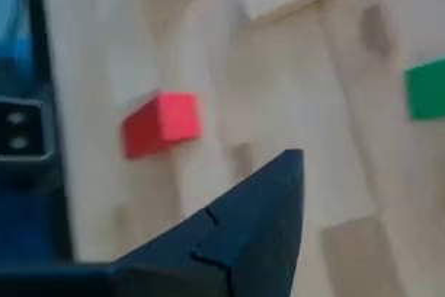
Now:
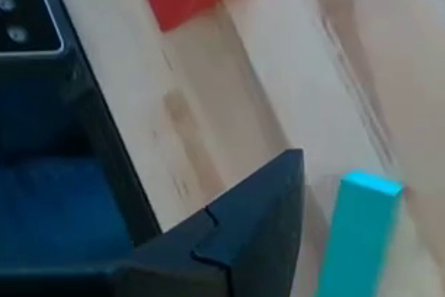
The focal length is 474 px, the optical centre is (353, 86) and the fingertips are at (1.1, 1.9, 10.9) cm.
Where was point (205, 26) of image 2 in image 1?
[157, 165]
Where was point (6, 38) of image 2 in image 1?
[8, 146]
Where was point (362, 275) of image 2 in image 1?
out of view
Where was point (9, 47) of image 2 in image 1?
[9, 151]
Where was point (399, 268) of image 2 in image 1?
out of view
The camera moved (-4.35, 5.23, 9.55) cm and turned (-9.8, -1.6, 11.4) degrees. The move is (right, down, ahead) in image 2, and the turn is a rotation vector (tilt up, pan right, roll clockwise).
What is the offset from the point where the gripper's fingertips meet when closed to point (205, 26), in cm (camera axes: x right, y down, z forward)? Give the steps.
Same point in image 1: (157, 165)
Lens distortion: small
With the camera's turn undone = (157, 165) rotated by (9.8, 1.6, -11.4) degrees = (187, 118)
Parallax in y = 118 - 26 = 92 px
Pixels from centre = 118 - 86 = 32 px
Depth = (focal length · move down - pixels from centre · move ahead) / parallax = (474 · 5.23 - 32 · 9.55) / 92 = (2479.02 - 305.6) / 92 = 2173.42 / 92 = 23.6 cm
Right of the camera = (x - centre x) · depth / focal length = (205 - 353) · 23.6 / 474 = -7.4 cm
Down from the camera = (y - centre y) · depth / focal length = (26 - 86) · 23.6 / 474 = -3.0 cm
From the fingertips = (right, down, depth) - fingertips = (-7.4, -3.0, 23.6) - (1.1, 1.9, 10.9) = (-8.5, -4.9, 12.7) cm
If I closed now, would that point be between the fingertips? no
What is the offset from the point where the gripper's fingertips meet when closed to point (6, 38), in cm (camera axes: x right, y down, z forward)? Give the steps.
Same point in image 1: (8, 146)
Lens distortion: small
With the camera's turn undone = (8, 146) rotated by (9.8, 1.6, -11.4) degrees = (44, 128)
Parallax in y = 128 - 38 = 90 px
Pixels from centre = 128 - 86 = 42 px
Depth = (focal length · move down - pixels from centre · move ahead) / parallax = (474 · 5.23 - 42 · 9.55) / 90 = (2479.02 - 401.1) / 90 = 2077.92 / 90 = 23.1 cm
Right of the camera ≈ -17.1 cm
Down from the camera ≈ -2.4 cm
From the fingertips = (right, down, depth) - fingertips = (-17.1, -2.4, 23.1) - (1.1, 1.9, 10.9) = (-18.2, -4.3, 12.2) cm
If I closed now, would that point be between the fingertips? no
